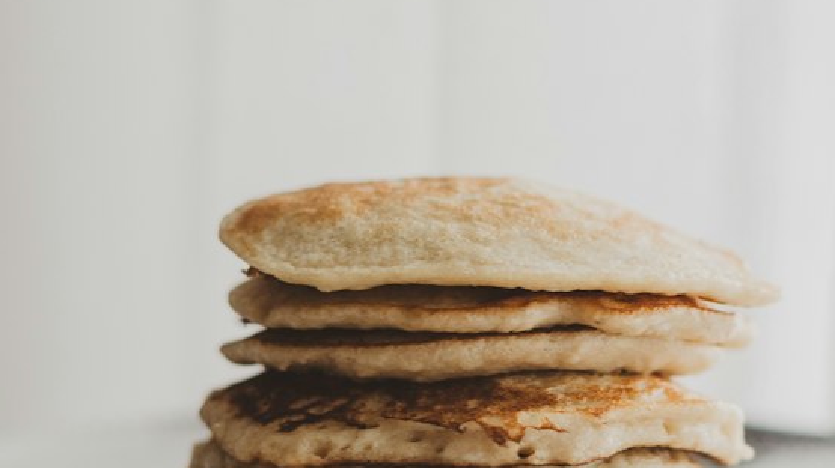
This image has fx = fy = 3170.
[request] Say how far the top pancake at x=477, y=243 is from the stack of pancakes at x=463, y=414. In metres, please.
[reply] Close to 0.032 m.
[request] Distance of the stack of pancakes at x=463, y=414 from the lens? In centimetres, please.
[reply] 58.5 cm, roughly.
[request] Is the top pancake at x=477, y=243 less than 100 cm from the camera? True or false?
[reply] true
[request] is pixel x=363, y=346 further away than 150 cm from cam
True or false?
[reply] false
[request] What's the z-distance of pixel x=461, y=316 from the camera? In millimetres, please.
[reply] I'd estimate 588 mm.
